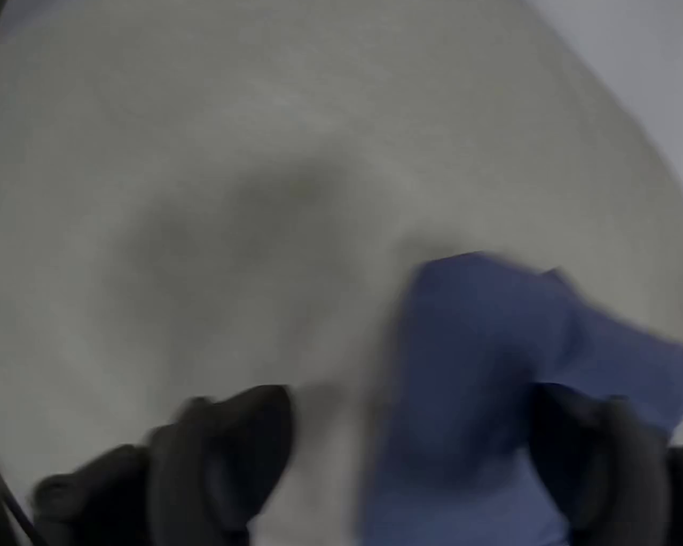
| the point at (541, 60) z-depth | 30.7 centimeters |
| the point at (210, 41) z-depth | 13.7 centimeters |
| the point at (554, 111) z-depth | 25.2 centimeters |
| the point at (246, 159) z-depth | 12.9 centimeters |
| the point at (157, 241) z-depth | 10.8 centimeters |
